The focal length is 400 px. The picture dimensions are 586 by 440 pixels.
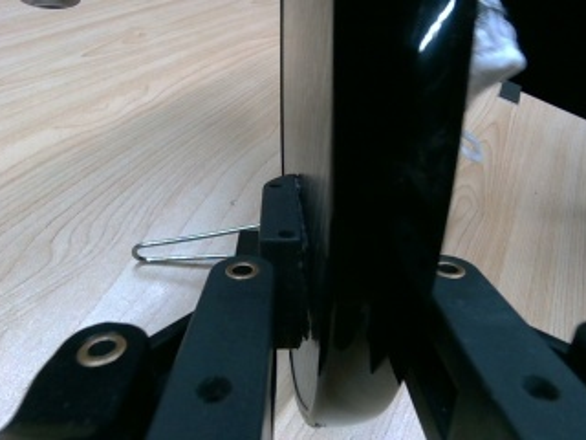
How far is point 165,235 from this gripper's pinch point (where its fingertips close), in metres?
0.122

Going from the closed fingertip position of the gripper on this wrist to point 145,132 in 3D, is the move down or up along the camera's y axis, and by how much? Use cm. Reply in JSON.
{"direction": "up", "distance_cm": 5.2}

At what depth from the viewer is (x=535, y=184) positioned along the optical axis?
31.0cm

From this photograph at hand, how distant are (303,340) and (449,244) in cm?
18.4

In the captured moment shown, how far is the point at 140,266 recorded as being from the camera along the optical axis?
19.1 cm

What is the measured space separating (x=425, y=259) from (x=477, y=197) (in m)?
0.249

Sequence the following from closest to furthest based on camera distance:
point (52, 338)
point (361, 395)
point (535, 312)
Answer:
1. point (361, 395)
2. point (52, 338)
3. point (535, 312)

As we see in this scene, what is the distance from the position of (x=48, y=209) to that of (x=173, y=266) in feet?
0.238

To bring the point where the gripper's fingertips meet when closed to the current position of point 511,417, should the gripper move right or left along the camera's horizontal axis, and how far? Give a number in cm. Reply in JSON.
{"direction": "right", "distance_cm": 2.2}

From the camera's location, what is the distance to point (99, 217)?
206mm

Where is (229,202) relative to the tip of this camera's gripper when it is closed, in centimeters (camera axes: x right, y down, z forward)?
(-4.1, -0.6, 12.3)

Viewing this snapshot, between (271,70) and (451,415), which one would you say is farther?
(271,70)

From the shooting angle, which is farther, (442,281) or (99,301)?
(99,301)

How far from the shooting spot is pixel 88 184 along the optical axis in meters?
0.220

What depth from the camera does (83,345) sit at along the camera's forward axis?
0.061 m

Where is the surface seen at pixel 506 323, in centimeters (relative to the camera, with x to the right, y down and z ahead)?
(3.5, 1.7, 6.4)

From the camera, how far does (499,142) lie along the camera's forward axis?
0.342 metres

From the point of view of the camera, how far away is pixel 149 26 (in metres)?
0.359

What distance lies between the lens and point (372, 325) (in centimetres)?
6.5

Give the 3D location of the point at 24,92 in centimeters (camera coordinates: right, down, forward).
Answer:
(-17.8, -8.4, 26.2)

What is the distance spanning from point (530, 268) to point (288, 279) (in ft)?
0.716

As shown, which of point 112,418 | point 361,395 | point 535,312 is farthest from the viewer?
point 535,312

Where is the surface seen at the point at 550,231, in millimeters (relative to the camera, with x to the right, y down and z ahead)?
(177, 8, 272)

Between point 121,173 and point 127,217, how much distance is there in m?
0.035

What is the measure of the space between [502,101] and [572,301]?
0.241m

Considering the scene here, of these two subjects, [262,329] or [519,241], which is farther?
[519,241]

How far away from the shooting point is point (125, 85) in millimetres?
290
